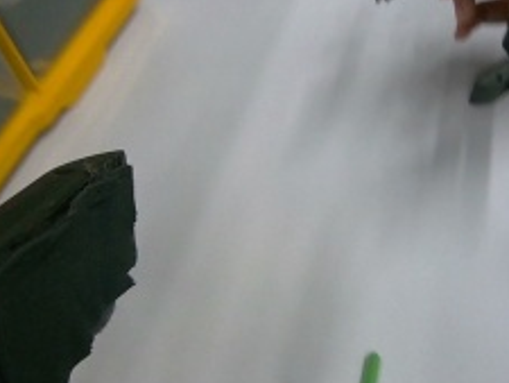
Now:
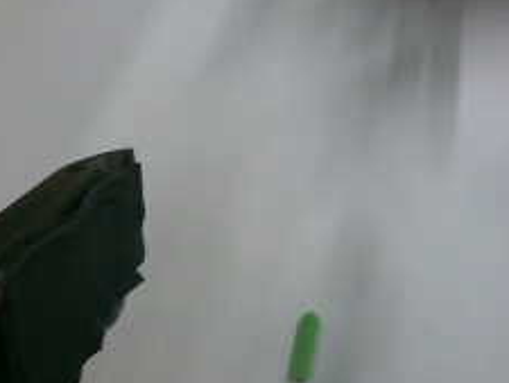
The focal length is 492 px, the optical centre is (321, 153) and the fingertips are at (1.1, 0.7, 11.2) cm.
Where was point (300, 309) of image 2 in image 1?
[366, 348]
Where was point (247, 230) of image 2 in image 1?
[324, 285]
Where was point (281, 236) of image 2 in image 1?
[350, 291]
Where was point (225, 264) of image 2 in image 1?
[308, 311]
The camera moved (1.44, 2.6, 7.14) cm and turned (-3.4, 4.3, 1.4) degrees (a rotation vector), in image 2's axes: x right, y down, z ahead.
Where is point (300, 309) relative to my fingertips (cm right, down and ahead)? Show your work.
In image 1: (366, 348)
Lens distortion: small
Without the rotation = (366, 348) rotated by (3.4, -4.3, -1.4) degrees = (333, 314)
Disparity in x = 333 - 300 = 33 px
Pixels from centre = 333 - 321 = 12 px
Depth = (focal length * move right - pixels from centre * move ahead) / disparity = (492 * 1.44 - 12 * 7.14) / 33 = (708.48 - 85.68) / 33 = 622.8 / 33 = 18.9 cm
Right of the camera = (x - centre x) * depth / focal length = (300 - 321) * 18.9 / 492 = -0.8 cm
Down from the camera = (y - centre y) * depth / focal length = (309 - 153) * 18.9 / 492 = 6.0 cm
Offset = (right, down, depth) - fingertips = (-0.8, 6.0, 18.9) - (1.1, 0.7, 11.2) = (-1.9, 5.3, 7.7) cm
Between the fingers? no
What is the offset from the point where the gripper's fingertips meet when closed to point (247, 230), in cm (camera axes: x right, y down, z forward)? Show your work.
In image 1: (324, 285)
Lens distortion: small
Without the rotation = (324, 285) rotated by (3.4, -4.3, -1.4) degrees = (290, 255)
Disparity in x = 290 - 247 = 43 px
Pixels from centre = 290 - 321 = -31 px
Depth = (focal length * move right - pixels from centre * move ahead) / disparity = (492 * 1.44 - (-31) * 7.14) / 43 = (708.48 - (-221.34)) / 43 = 929.82 / 43 = 21.6 cm
Right of the camera = (x - centre x) * depth / focal length = (247 - 321) * 21.6 / 492 = -3.2 cm
Down from the camera = (y - centre y) * depth / focal length = (230 - 153) * 21.6 / 492 = 3.4 cm
Offset = (right, down, depth) - fingertips = (-3.2, 3.4, 21.6) - (1.1, 0.7, 11.2) = (-4.3, 2.7, 10.4) cm
Between the fingers? no
